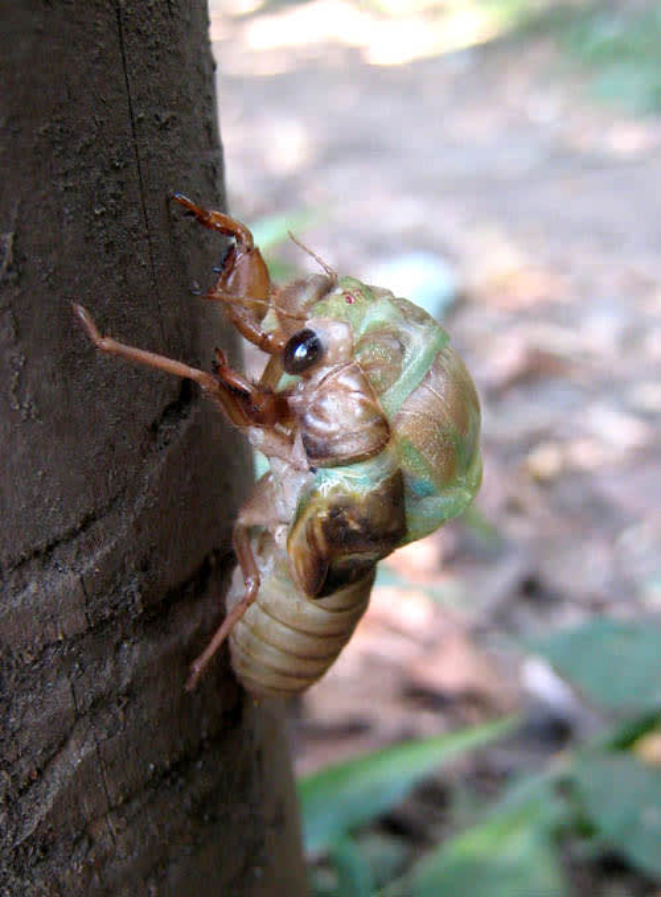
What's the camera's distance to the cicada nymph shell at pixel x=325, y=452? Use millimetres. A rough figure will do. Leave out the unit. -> 116
